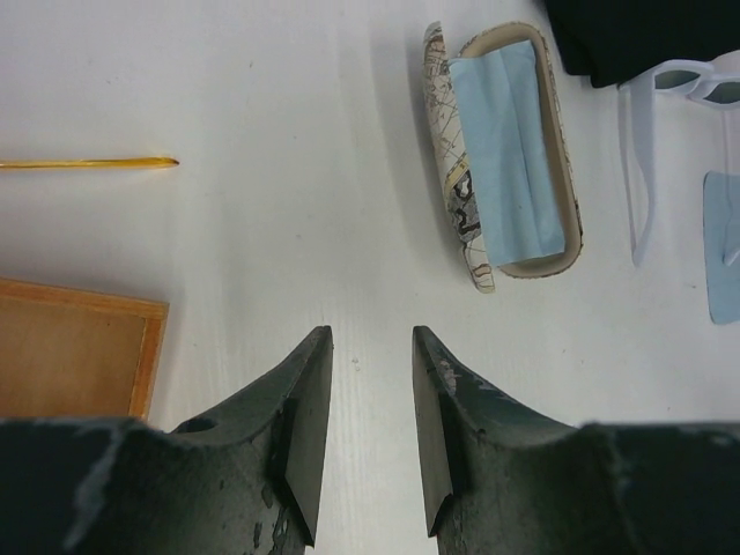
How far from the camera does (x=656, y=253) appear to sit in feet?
1.237

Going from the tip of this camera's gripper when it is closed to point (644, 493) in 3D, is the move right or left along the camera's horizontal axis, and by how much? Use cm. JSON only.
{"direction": "right", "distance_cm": 2.1}

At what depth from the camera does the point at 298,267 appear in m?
0.261

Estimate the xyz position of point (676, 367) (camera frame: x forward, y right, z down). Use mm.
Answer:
(383, 258, 78)

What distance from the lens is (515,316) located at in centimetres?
31.8

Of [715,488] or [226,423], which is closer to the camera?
[715,488]

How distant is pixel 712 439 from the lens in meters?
0.033

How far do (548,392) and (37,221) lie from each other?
329 millimetres

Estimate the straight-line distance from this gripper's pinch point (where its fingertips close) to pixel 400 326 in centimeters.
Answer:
13.7

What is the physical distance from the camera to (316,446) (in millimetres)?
107

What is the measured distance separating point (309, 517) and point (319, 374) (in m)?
0.032

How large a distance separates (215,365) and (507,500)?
21.7 cm

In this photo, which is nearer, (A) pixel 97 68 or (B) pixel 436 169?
(A) pixel 97 68

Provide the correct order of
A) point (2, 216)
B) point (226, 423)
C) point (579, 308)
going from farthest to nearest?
point (579, 308)
point (2, 216)
point (226, 423)

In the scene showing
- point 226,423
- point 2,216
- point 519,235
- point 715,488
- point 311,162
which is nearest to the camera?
point 715,488

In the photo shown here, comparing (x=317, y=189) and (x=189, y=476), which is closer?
(x=189, y=476)

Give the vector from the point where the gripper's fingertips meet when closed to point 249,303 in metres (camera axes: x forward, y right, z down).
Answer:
(0.101, -0.068, -0.004)

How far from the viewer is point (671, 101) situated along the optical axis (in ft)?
1.278

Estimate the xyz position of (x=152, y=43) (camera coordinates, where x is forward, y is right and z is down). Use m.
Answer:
(0.234, -0.118, -0.122)

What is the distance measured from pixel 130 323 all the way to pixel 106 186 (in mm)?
70

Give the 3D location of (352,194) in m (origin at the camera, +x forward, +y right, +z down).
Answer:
(0.274, -0.015, -0.050)

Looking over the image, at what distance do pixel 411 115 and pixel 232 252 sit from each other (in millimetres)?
143

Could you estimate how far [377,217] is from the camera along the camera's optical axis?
280 millimetres

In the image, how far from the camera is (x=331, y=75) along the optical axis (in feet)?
0.891

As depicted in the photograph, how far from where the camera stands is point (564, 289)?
0.337 meters

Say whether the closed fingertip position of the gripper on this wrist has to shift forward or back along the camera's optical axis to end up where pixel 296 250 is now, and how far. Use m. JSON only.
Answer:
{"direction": "forward", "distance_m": 0.112}

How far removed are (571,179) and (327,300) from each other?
0.540 ft
